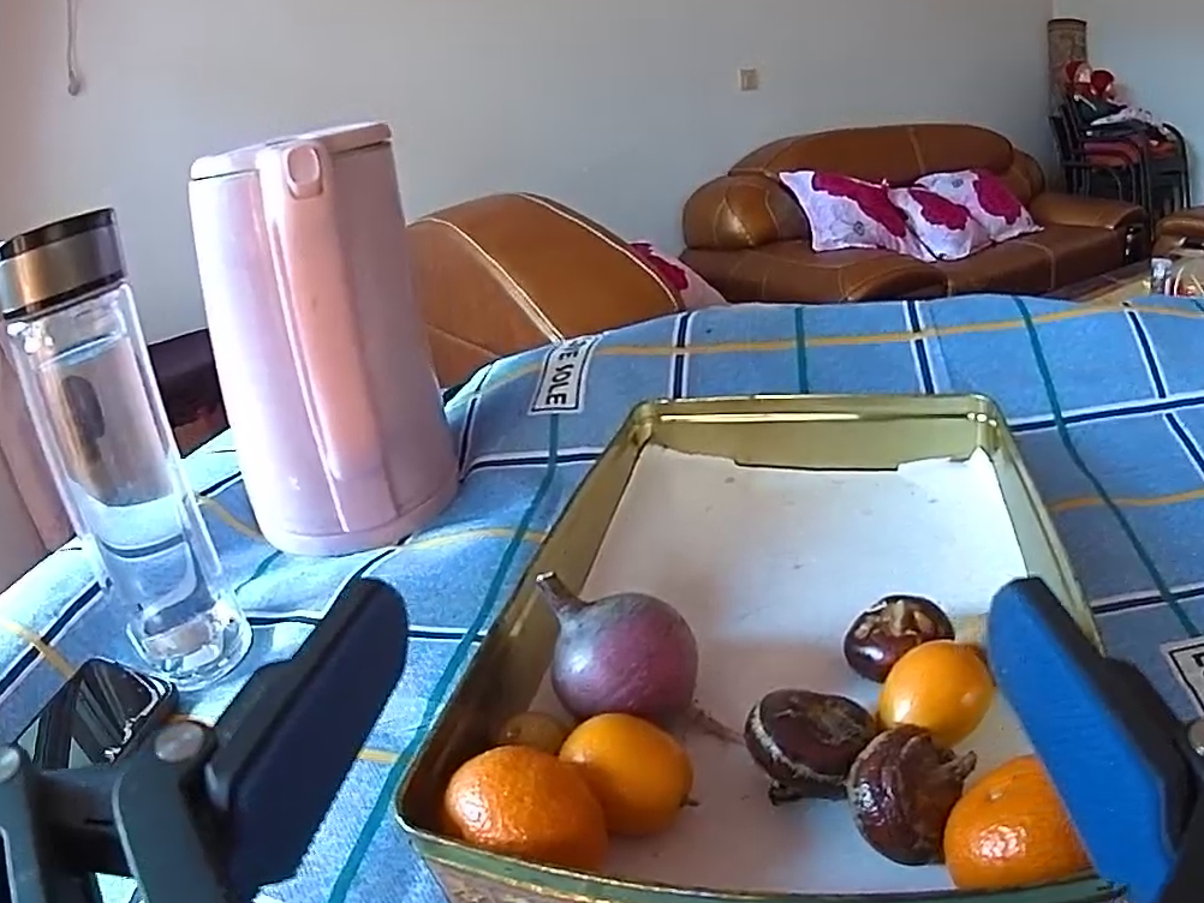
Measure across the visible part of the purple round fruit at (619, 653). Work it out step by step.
Actual size ≈ 4.7 cm
Opposite edges: (553, 647), (698, 661)
Apparent size = √((698 − 553)² + (661 − 647)²) = 146 px
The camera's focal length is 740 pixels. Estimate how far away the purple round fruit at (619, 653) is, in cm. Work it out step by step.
Depth = focal length × actual size ÷ apparent size = 740 × 4.7 ÷ 146 = 23.8 cm
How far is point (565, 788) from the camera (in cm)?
16.9
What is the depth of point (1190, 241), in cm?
279.6
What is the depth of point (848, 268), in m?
2.25
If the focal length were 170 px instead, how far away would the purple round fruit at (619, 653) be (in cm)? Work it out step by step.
Depth = focal length × actual size ÷ apparent size = 170 × 4.7 ÷ 146 = 5.5 cm
